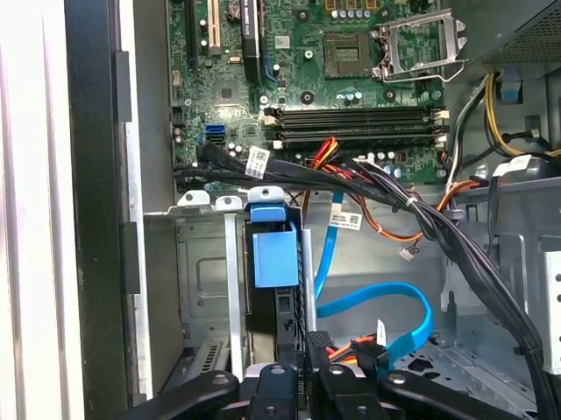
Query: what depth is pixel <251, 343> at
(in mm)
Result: The depth is 171 mm.
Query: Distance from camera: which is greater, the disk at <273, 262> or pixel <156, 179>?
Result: Pixel <156, 179> lies farther out.
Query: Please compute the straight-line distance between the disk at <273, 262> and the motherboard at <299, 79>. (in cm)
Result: Looks like 20.4 cm.
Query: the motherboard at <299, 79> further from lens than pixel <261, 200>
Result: yes
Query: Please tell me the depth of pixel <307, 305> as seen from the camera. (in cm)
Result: It's roughly 17.7 cm from the lens.
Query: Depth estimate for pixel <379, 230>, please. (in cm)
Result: Roughly 30.5 cm from the viewpoint.
